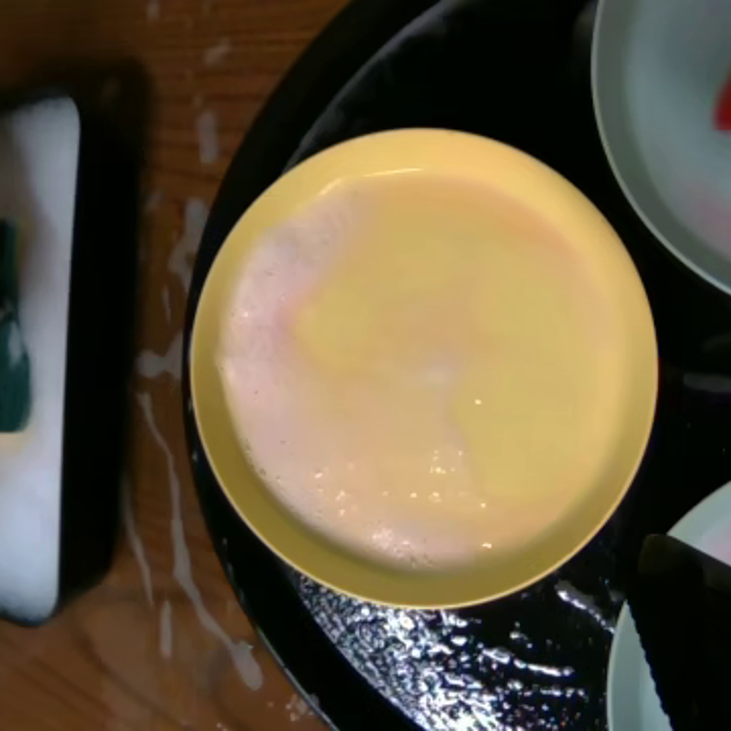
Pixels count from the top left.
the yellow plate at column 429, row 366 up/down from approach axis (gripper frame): down 4.0 centimetres
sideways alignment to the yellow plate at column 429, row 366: right 5.5 centimetres
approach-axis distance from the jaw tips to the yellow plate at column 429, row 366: 16.9 centimetres
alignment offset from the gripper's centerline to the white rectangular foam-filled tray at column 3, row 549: left 15.2 centimetres / down 16.0 centimetres
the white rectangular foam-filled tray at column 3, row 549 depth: 34.3 centimetres
